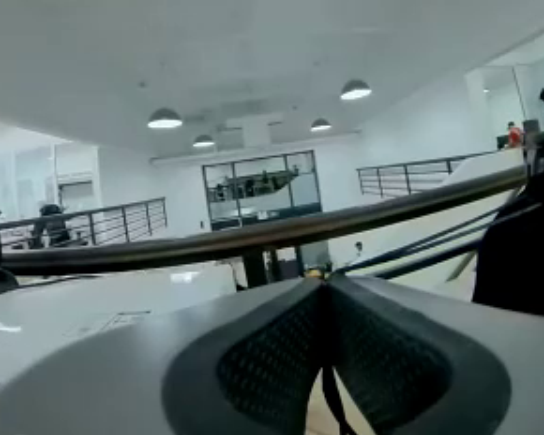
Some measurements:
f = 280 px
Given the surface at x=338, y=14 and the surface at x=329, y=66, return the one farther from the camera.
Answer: the surface at x=329, y=66
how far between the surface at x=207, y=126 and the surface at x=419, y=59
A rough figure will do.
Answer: roughly 15 feet
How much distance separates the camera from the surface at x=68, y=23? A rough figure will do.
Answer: roughly 8 feet
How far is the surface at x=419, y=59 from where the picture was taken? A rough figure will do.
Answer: roughly 12 feet
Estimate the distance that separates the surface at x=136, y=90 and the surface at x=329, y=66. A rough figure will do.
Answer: roughly 11 feet
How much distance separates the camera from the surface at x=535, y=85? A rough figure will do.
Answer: roughly 10 feet
